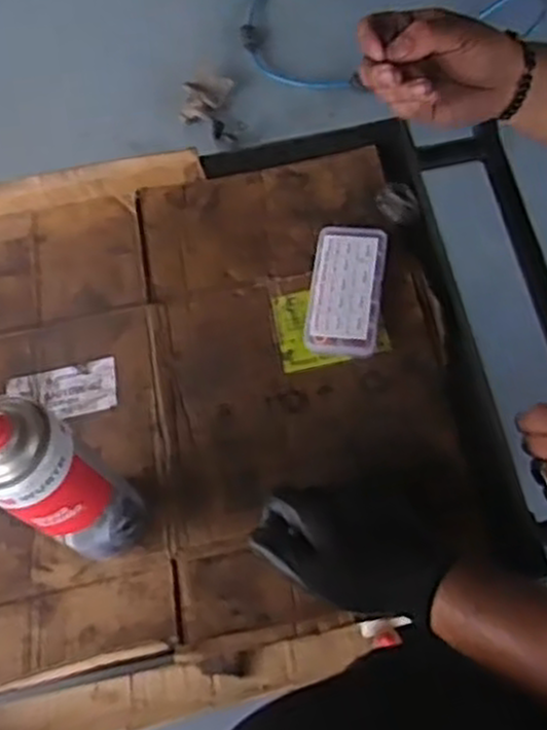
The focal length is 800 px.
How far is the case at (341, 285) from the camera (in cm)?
74.5
